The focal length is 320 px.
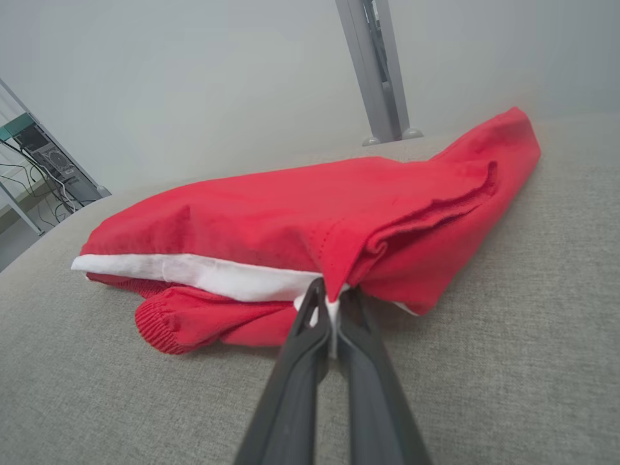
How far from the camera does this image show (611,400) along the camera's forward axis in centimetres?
10.3

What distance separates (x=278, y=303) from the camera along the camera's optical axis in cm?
14.8

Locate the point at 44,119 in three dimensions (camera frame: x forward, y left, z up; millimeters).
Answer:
(868, 719, 307)

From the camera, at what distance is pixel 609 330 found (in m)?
0.119

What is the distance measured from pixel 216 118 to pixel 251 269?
61.4 centimetres

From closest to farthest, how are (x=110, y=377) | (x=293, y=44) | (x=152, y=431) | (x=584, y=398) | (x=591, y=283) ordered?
(x=584, y=398), (x=591, y=283), (x=152, y=431), (x=110, y=377), (x=293, y=44)

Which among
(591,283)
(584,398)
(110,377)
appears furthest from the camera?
(110,377)

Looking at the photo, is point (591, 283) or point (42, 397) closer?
point (591, 283)

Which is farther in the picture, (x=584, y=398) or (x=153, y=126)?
(x=153, y=126)

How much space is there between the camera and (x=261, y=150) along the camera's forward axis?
27.48 inches

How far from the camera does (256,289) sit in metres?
0.148

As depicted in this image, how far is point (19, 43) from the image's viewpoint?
0.706 meters

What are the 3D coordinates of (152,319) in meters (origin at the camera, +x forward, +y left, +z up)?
(0.174, 0.084, -0.047)

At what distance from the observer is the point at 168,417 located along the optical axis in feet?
0.575

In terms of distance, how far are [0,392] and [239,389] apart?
0.795ft

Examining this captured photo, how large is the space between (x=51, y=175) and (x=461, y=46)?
1.485m

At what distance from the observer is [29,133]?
112.2cm

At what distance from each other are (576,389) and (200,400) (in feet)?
0.572

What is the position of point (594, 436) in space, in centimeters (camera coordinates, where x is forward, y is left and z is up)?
(9.8, -9.7, -7.0)

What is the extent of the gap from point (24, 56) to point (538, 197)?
1040mm

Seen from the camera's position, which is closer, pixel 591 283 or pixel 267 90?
pixel 591 283

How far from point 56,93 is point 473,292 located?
101.2cm

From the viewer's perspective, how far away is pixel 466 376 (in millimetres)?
129
